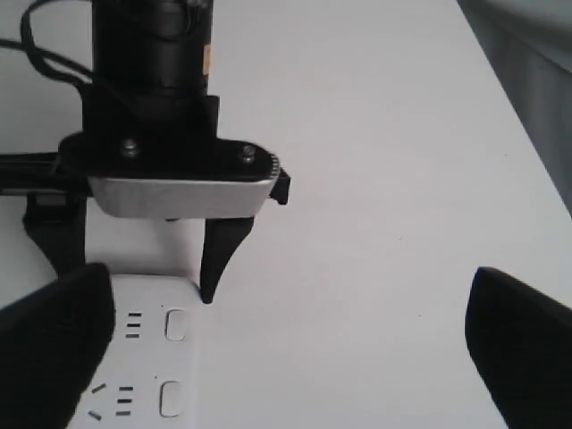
Input: With respect to the gripper, is the power strip located on the left or on the right?
Output: Left, that's it.
Input: How much more forward travel do the fingers need to be level with the power strip?
Output: Still 100 mm.
Input: Does the hand have to go higher or lower in its camera image to point at the power strip?
Output: Down from the camera's view.
